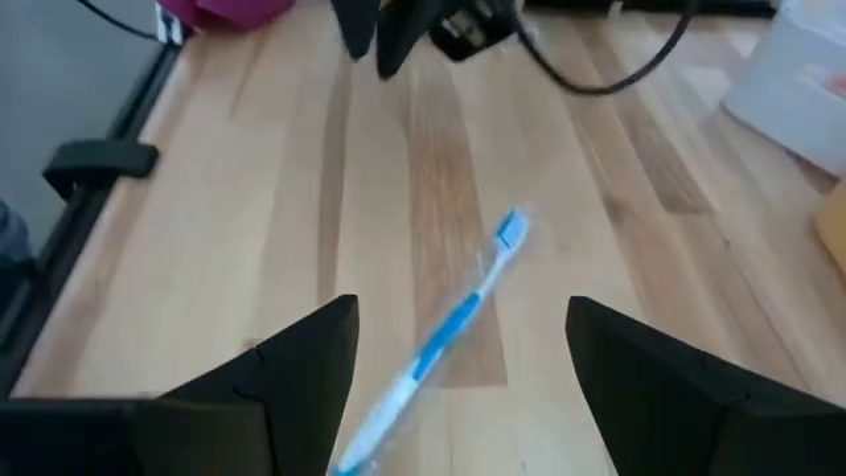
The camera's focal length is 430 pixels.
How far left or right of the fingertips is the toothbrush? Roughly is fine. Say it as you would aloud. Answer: Five centimetres right
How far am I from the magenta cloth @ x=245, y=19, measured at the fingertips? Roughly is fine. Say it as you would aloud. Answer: Thirty-seven centimetres
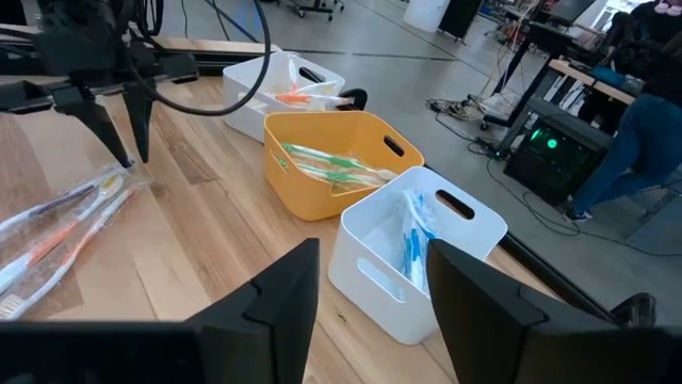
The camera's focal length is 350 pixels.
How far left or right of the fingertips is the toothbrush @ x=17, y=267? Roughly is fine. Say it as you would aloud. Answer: Twenty-eight centimetres left
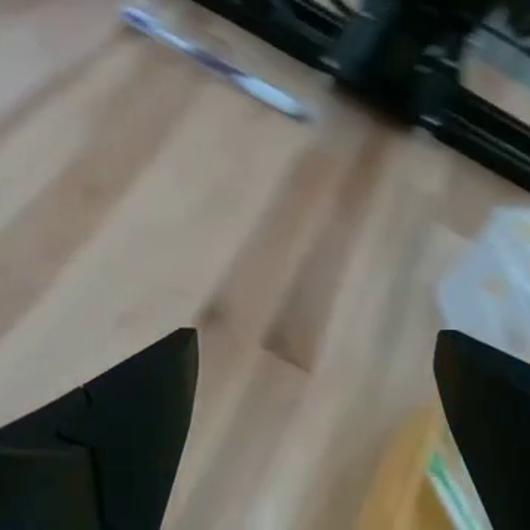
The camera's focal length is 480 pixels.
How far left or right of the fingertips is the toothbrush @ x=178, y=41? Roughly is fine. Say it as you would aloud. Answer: Ten centimetres left
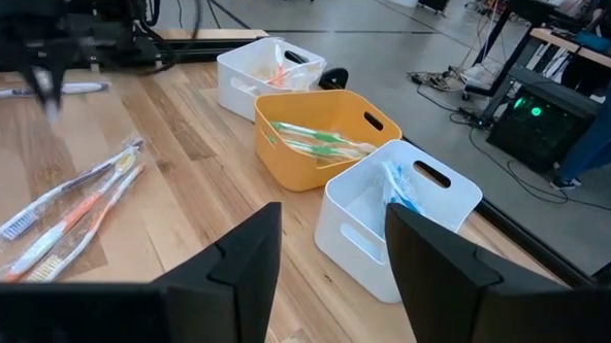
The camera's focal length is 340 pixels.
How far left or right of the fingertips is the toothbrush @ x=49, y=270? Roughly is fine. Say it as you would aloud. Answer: Twenty-four centimetres left
